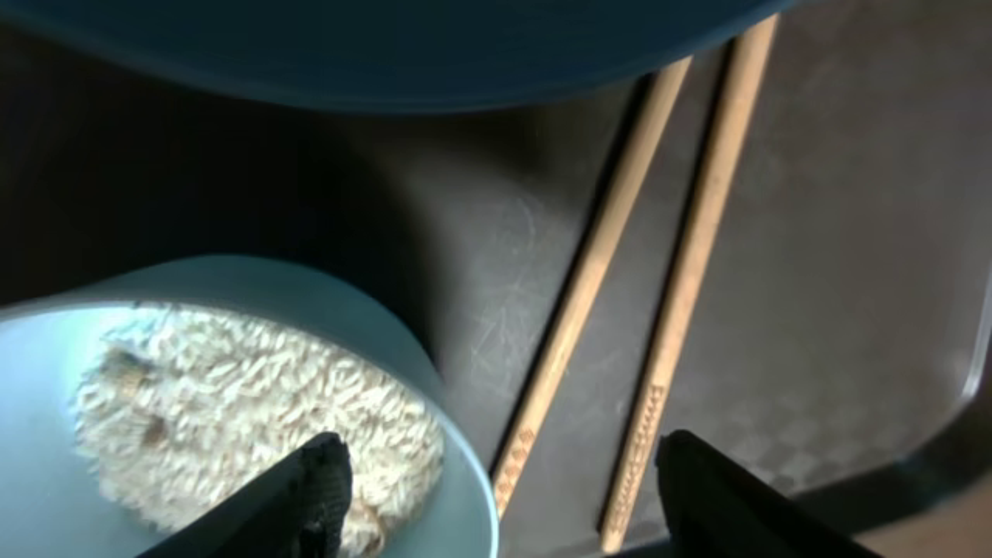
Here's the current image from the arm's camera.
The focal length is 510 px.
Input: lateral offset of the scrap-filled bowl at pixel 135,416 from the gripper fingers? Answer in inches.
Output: Left by 3.5 in
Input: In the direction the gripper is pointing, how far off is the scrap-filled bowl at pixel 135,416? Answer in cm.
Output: 2.5 cm
